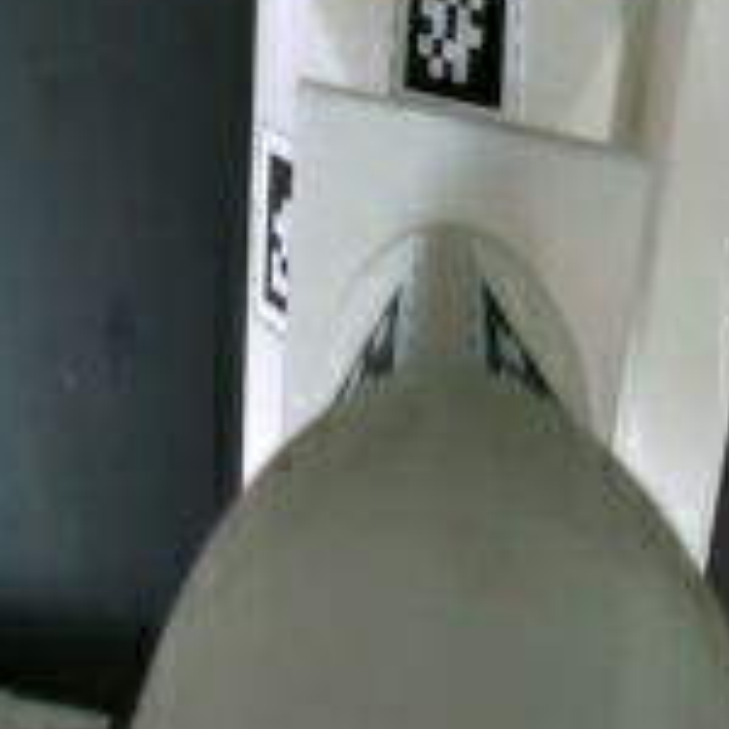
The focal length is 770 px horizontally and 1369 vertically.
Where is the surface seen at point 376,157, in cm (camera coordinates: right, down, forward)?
(0.2, -1.8, 12.1)

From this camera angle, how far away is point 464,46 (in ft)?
0.52

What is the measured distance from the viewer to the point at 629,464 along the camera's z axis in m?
0.16

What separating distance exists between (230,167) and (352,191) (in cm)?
7.1

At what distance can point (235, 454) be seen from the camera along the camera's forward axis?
0.20 metres

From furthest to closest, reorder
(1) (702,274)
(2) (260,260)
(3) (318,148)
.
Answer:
1. (2) (260,260)
2. (1) (702,274)
3. (3) (318,148)

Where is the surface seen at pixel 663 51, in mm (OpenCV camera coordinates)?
(62, -37, 160)

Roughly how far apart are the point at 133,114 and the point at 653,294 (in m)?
0.12

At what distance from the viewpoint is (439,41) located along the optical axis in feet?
0.52

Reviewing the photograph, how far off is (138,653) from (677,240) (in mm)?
152

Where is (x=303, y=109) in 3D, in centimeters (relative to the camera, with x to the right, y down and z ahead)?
(-1.0, -2.2, 12.1)

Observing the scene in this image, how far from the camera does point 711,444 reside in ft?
0.53

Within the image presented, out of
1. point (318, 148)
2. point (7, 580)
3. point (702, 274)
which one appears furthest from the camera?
point (7, 580)

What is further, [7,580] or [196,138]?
[7,580]

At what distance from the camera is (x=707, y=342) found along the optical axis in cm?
15.7

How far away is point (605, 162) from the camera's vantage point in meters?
0.12

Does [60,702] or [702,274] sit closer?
[702,274]

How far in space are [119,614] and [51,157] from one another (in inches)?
2.82

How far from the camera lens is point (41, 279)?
0.19 meters

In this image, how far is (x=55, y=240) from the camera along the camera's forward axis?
19.2 centimetres

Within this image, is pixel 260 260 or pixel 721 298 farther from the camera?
pixel 260 260
